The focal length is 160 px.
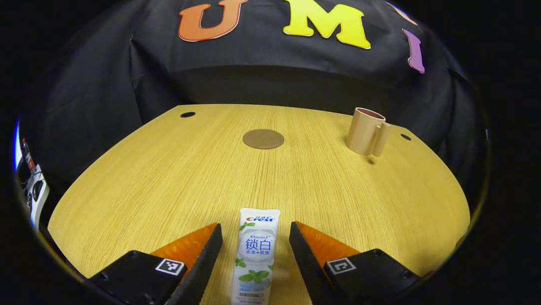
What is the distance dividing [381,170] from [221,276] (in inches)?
14.40

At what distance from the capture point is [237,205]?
0.20m

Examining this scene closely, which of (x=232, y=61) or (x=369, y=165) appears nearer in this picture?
(x=369, y=165)

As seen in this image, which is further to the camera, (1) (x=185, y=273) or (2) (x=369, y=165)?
(2) (x=369, y=165)

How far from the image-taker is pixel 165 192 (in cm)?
19.8

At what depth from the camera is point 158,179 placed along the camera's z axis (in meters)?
0.22

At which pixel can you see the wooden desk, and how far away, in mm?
(165, 179), 223 mm

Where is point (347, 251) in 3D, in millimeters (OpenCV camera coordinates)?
(55, 76, 80)

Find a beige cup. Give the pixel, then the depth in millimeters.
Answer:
[367,131], 293 millimeters

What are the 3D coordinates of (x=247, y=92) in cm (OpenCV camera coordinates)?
(-8.4, -25.9, 55.9)

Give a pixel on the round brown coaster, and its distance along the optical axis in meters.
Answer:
[263, 139], 0.364 meters

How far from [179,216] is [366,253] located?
0.681 feet

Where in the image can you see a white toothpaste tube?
(255, 263)

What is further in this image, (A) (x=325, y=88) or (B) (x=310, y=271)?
(A) (x=325, y=88)

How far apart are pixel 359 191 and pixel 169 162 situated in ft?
1.16

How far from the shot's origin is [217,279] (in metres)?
0.10

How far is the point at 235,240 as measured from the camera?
0.488 feet

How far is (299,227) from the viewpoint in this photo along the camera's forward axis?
12.6cm

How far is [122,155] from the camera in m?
0.27

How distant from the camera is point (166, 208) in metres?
0.17

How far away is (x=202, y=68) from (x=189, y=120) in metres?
0.26
